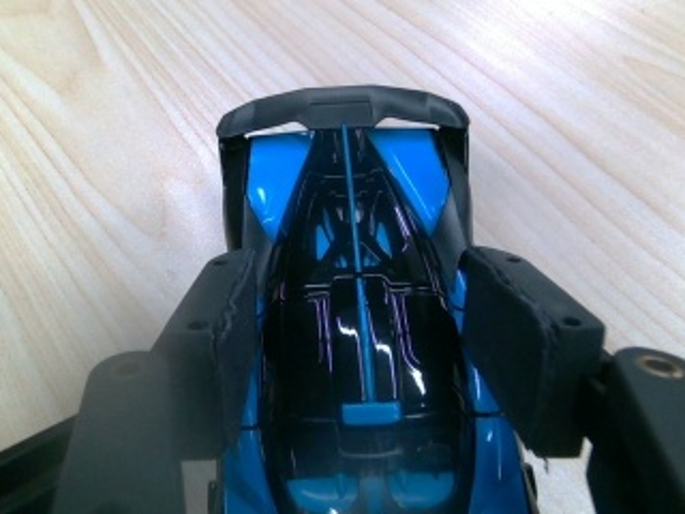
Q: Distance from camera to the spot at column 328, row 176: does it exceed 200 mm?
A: no
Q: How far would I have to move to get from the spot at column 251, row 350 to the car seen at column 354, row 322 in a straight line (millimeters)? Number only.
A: 20
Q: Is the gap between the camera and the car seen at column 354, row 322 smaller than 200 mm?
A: yes
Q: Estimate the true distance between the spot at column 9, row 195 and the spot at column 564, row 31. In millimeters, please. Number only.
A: 221
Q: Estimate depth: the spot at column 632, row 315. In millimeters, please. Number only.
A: 138
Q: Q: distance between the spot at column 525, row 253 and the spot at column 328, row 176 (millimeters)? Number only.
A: 74
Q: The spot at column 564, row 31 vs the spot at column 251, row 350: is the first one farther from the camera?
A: yes
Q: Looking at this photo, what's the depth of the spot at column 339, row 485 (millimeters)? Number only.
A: 81
